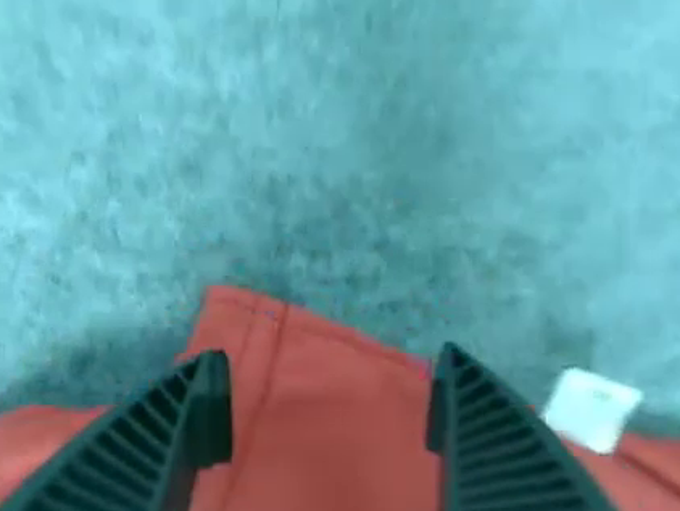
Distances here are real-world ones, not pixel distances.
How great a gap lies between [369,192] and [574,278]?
0.172 feet

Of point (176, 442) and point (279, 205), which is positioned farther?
point (279, 205)

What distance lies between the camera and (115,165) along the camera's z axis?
16.4 cm

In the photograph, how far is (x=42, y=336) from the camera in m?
0.156

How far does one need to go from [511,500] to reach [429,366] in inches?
2.90

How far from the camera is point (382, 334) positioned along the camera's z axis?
0.553ft

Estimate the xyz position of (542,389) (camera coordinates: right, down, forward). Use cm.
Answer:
(4.6, 3.1, 17.4)

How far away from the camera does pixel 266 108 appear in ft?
0.563

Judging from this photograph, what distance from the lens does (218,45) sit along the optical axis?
6.77 inches

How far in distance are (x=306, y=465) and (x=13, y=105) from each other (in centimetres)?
10.4

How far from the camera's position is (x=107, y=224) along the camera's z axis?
0.161 meters

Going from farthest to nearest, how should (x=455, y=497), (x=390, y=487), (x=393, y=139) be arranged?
(x=393, y=139) → (x=390, y=487) → (x=455, y=497)

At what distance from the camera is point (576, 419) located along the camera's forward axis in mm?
168

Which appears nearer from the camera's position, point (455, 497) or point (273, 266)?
point (455, 497)

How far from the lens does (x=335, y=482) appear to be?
0.151 meters

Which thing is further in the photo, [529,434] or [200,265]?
[200,265]

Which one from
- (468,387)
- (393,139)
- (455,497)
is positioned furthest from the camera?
(393,139)

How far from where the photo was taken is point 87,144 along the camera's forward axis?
163 mm

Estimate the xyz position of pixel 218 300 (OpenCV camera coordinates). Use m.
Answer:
(-0.027, 0.010, 0.162)

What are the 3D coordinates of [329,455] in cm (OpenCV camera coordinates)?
(-0.2, 4.1, 15.2)

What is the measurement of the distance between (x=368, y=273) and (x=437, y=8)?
0.224ft

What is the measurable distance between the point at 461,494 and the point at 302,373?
0.210 ft
